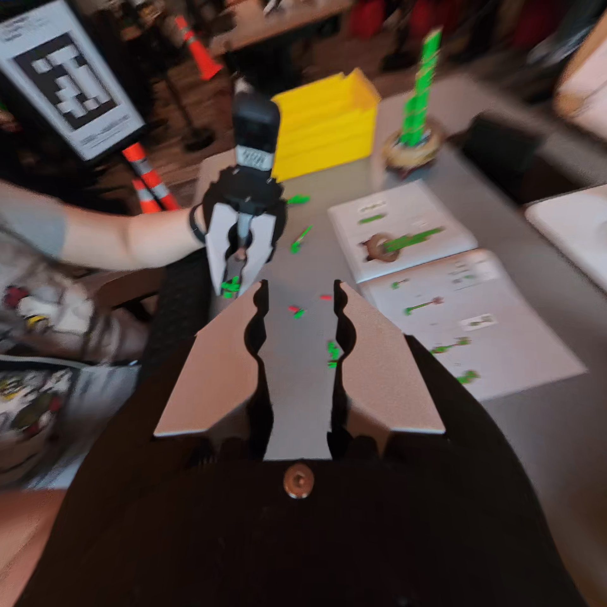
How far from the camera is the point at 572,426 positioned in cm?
24.1

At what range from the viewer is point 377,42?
126.37 inches

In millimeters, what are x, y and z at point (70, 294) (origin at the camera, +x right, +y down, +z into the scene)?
(-357, -14, 390)

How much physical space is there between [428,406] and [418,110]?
0.517 m

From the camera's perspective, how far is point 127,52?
106.67 inches

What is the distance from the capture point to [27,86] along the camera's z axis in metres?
0.596

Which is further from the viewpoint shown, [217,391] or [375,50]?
[375,50]

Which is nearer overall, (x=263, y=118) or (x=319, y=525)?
(x=319, y=525)

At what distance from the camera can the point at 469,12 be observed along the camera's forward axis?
287.7cm

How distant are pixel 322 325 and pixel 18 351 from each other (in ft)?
1.251

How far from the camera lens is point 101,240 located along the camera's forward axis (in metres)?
0.421

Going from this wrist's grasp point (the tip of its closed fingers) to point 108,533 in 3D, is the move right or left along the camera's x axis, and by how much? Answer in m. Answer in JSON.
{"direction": "left", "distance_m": 0.032}

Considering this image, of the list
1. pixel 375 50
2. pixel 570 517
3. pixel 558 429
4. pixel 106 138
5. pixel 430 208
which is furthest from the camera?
pixel 375 50

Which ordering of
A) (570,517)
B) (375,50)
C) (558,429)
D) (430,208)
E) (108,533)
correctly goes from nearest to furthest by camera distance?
(108,533) → (570,517) → (558,429) → (430,208) → (375,50)

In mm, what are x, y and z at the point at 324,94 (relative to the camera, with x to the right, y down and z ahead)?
(51, -513, 624)

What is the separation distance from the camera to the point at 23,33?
0.558 m

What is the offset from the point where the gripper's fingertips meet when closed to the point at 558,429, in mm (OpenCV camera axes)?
(244, 133, 89)

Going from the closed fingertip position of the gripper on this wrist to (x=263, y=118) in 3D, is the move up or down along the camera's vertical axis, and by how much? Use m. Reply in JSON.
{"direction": "up", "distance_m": 0.153}

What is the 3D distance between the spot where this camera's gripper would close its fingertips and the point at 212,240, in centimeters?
14.7

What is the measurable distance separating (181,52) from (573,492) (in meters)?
7.066

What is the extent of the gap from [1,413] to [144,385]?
373 millimetres

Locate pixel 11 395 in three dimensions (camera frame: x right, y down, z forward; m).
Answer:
(-0.338, 0.106, 0.295)

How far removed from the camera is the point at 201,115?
3.217m

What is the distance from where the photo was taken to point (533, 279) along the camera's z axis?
0.328m

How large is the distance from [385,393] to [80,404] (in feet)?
1.474

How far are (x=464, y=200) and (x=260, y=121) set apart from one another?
37.0 cm

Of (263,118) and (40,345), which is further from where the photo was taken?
(40,345)
